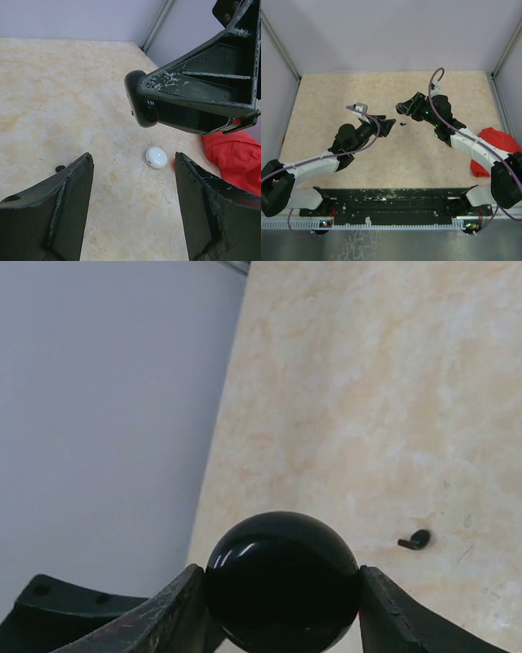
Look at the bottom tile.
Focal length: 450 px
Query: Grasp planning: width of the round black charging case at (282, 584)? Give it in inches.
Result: Around 1.8 in, I'd say.
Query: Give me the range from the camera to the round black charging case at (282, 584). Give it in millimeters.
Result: It's about 132 mm away.
